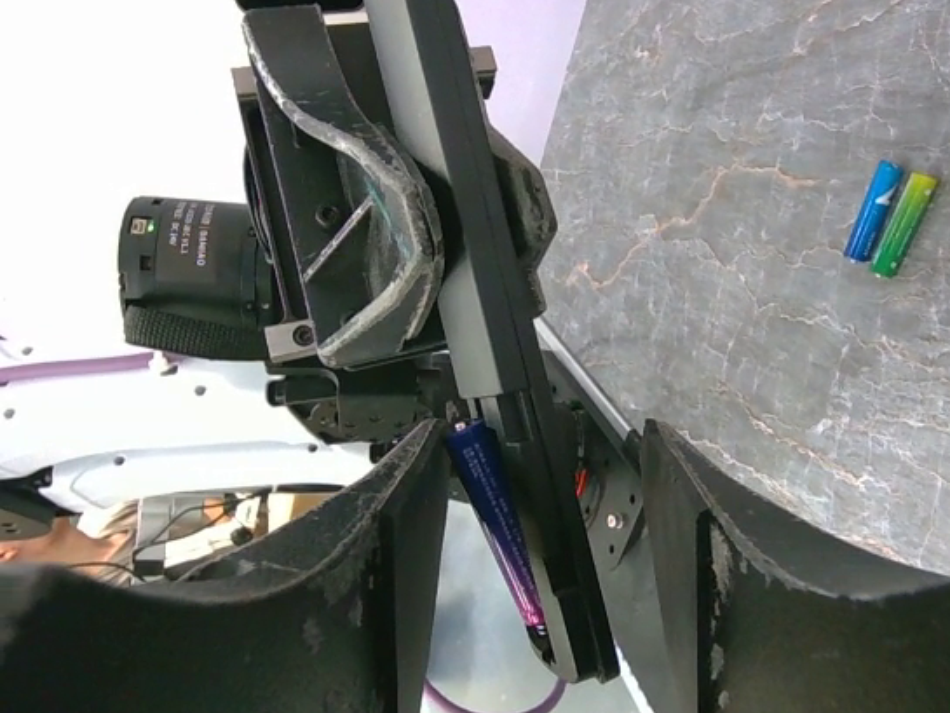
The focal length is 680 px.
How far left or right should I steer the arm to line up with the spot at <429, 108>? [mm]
19 to the left
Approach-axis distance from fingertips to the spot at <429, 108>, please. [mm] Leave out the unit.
28
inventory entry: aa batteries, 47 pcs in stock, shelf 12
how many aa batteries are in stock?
47 pcs
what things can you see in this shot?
there's a long black device with a purple-blue battery in it, a blue battery and a green one on a grey stone-look surface, black gripper fingers, and a white and black robot arm.
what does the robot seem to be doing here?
it seems to be handling batteries, maybe putting them into or taking them out of a long black device.
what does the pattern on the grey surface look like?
it looks like stone, with thin pale and rusty-brown veins running through it like cracks.
